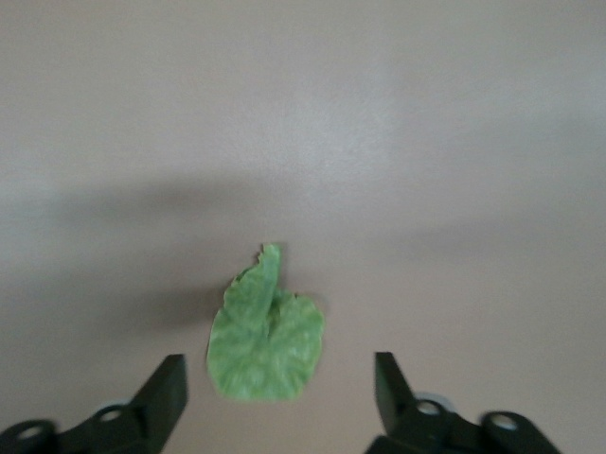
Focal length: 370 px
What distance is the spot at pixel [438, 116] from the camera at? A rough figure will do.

It's roughly 0.33 meters from the lens.

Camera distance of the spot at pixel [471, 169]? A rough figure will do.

I'd estimate 0.34 meters.

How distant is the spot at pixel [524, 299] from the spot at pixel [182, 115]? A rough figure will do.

Approximately 0.37 meters.

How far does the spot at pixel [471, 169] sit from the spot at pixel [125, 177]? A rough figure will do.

Roughly 0.31 meters.

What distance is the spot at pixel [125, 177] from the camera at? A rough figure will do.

The spot at pixel [125, 177] sits about 0.30 meters away.

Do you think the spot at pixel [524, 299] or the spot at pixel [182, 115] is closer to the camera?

Closer: the spot at pixel [182, 115]

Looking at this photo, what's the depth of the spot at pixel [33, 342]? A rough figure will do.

Estimated at 0.31 meters.

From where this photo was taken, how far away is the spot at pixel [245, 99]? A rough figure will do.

Maybe 0.31 meters.

